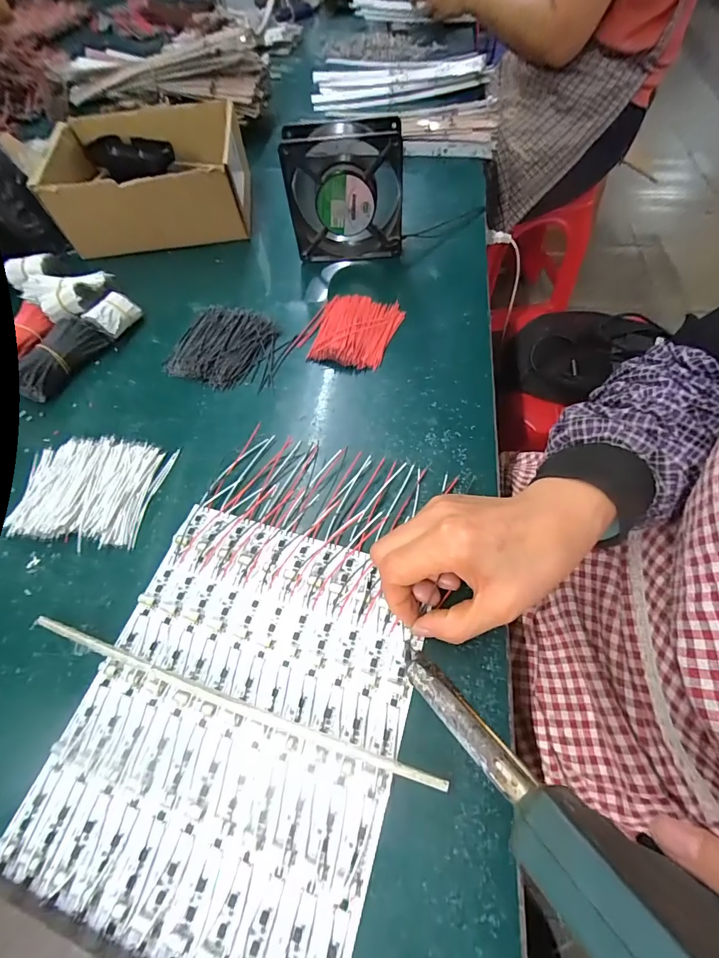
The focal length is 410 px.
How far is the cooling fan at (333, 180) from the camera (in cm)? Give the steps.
Edge pixels: (343, 119), (343, 261)
True span ≈ 15.4 cm
Apparent span = 261 - 119 = 142 px
Distance = focal length · true span / apparent span = 410 · 15.4 / 142 = 44.5 cm
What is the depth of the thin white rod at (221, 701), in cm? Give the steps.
Edge pixels: (33, 622), (448, 792)
True span ≈ 27.5 cm
Apparent span = √((448 - 33)² + (792 - 622)²) = 448 px
Distance = focal length · true span / apparent span = 410 · 27.5 / 448 = 25.2 cm
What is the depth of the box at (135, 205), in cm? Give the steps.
Edge pixels: (32, 193), (249, 165)
True span ≈ 27.8 cm
Apparent span = √((249 - 32)² + (193 - 165)²) = 219 px
Distance = focal length · true span / apparent span = 410 · 27.8 / 219 = 52.0 cm
